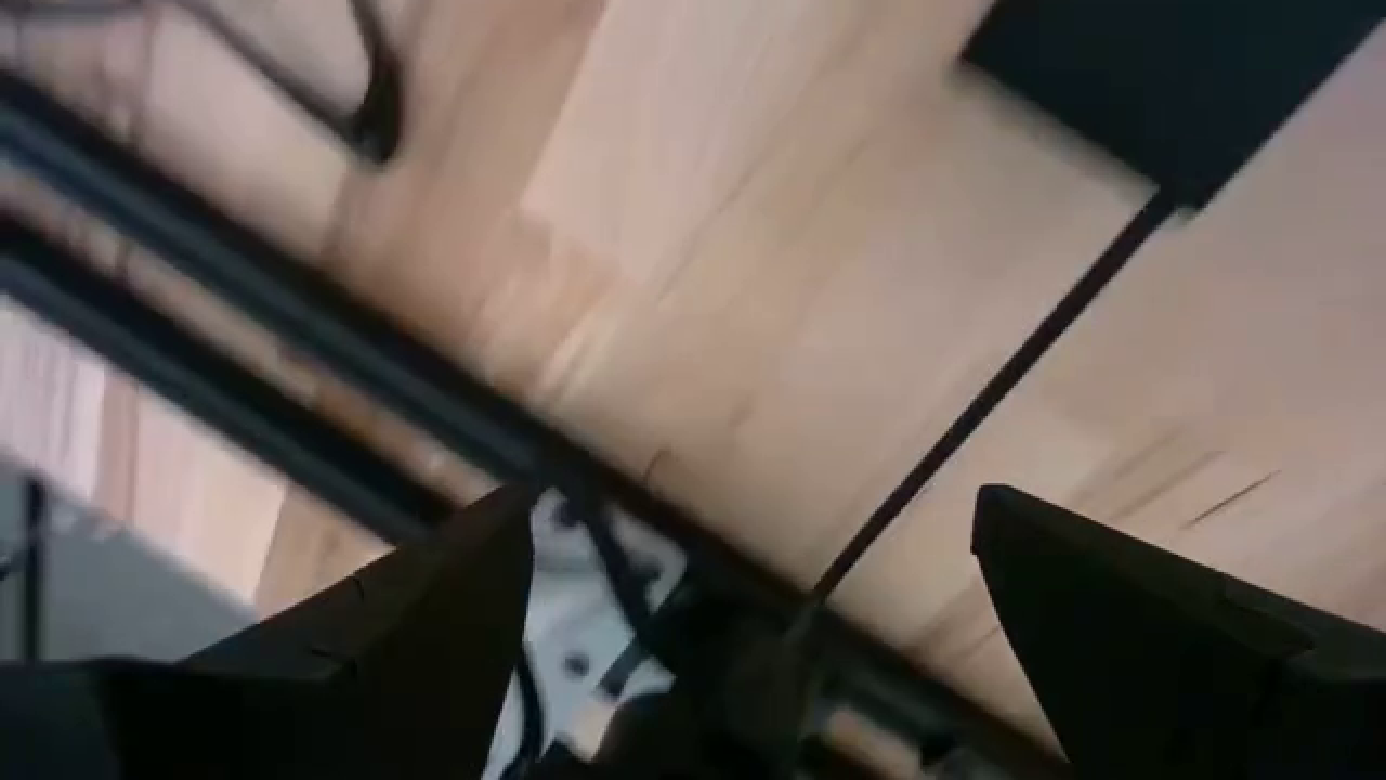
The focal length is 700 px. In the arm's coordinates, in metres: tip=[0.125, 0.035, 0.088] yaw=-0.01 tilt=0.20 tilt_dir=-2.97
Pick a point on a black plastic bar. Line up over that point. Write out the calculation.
Black plastic bar: at (50, 282)
Going straight down, the gripper lands at: (804, 338)
Offset right in the image ≈ -0.253 m
Offset up in the image ≈ 0.007 m
Image right, in the arm's axes = (cos(yaw), sin(yaw)) = (cos(-0.01), sin(-0.01)) = (1.000, -0.010)
Image up, in the arm's axes = (-sin(yaw), cos(yaw)) = (0.010, 1.000)
Move = offset right × image right + offset up × image up = -0.253 × (1.000, -0.010) + 0.007 × (0.010, 1.000) = (-0.253, 0.010) m
New position = tip + move = (0.125, 0.035) + (-0.253, 0.010) = (-0.128, 0.045) m
Length of the move = √((-0.253)² + 0.010²) = 0.253 m
Lined up already (within 0.02 m)? 0.253 ≥ 0.02, so no
